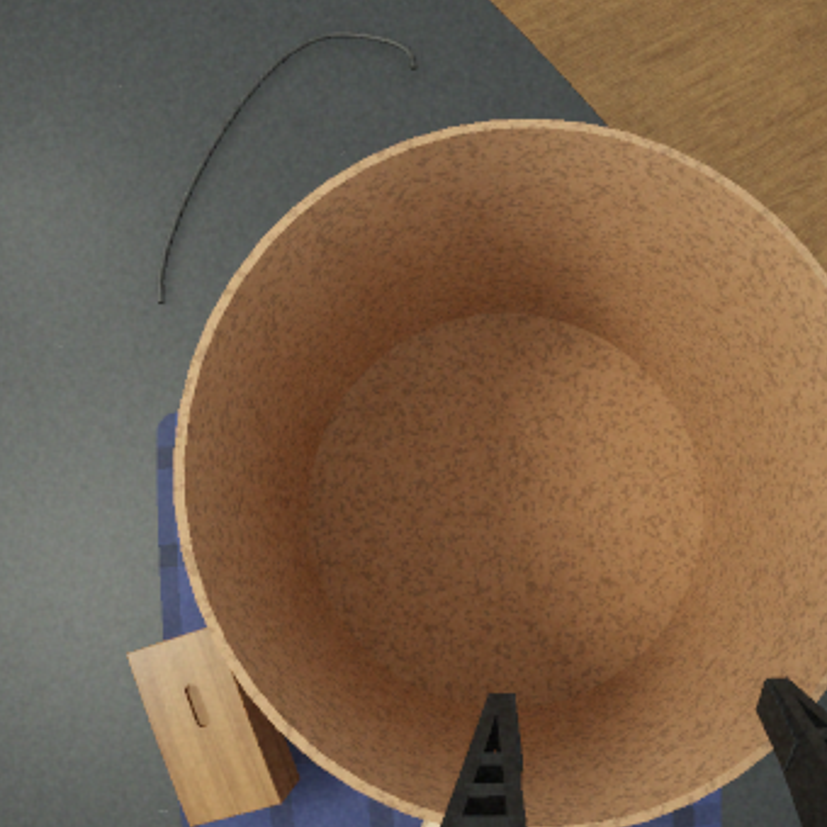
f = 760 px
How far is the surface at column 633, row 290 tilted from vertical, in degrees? 1
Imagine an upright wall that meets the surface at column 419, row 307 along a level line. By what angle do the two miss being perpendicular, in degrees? 89
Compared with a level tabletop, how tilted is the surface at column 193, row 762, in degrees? 0
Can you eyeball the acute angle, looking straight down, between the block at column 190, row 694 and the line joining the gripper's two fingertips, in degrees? 71
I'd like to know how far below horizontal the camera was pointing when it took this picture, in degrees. 78
